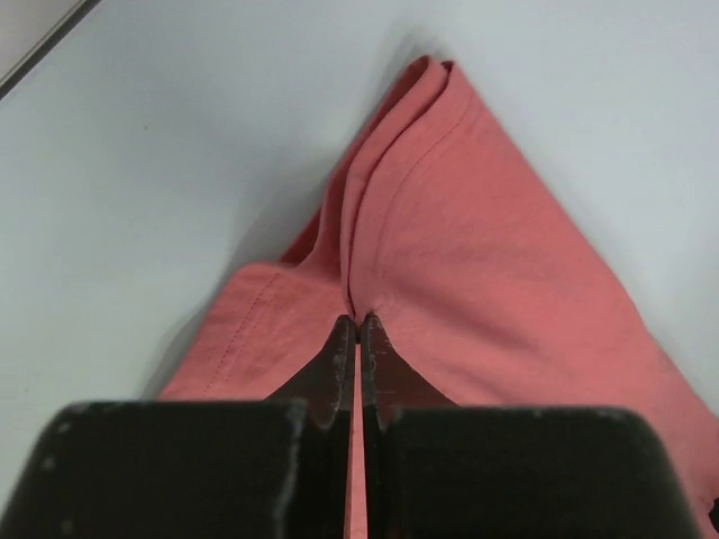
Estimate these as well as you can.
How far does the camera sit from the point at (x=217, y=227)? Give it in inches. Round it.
6 inches
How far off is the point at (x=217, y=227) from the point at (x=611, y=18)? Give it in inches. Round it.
8 inches
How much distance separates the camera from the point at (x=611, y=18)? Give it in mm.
203 millimeters
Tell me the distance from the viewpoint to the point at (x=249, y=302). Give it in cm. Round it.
17 centimeters
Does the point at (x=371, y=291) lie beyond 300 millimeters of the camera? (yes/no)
no
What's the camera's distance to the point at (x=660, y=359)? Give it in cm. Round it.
34 centimeters
